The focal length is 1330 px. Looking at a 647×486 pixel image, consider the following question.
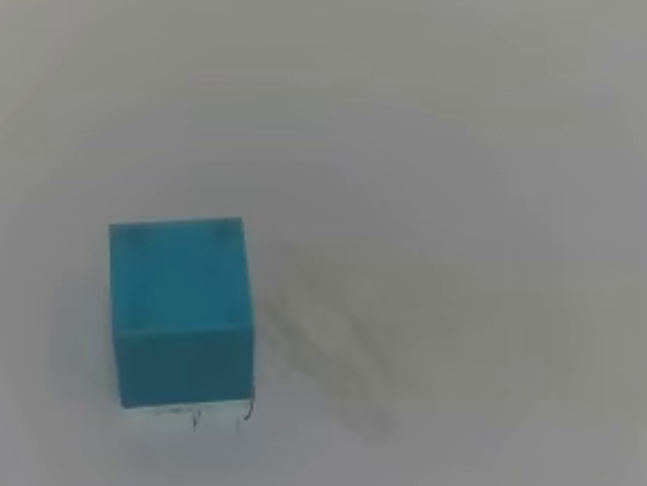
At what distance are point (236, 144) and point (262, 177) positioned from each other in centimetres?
1.7

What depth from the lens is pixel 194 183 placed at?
442 mm

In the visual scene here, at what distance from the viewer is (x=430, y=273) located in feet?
1.391

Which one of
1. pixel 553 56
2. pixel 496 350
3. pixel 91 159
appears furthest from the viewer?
pixel 553 56

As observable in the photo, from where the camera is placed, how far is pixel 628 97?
1.553ft

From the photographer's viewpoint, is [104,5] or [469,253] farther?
[104,5]

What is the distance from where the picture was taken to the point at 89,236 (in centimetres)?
42.7

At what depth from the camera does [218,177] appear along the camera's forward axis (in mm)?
445

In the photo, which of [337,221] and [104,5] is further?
[104,5]

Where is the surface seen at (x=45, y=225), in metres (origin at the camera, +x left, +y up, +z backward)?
(0.089, 0.006, -0.429)

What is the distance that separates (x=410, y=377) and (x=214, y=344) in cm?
6.7

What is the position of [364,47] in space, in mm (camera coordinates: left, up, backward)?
(-15, 70, -483)

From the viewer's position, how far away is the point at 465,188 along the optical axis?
446 mm

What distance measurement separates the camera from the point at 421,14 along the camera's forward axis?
0.495 metres

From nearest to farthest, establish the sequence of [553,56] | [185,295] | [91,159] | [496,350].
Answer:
[185,295] → [496,350] → [91,159] → [553,56]

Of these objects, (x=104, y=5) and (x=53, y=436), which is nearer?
(x=53, y=436)

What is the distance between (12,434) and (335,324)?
10.2 cm

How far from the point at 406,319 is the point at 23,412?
11.8cm

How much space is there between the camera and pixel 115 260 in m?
0.372

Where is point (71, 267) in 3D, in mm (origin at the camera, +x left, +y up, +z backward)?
(79, -8, -420)

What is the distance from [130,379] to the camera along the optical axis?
37.5cm

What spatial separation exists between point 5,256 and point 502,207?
0.528 feet

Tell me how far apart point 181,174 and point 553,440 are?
15.0 cm
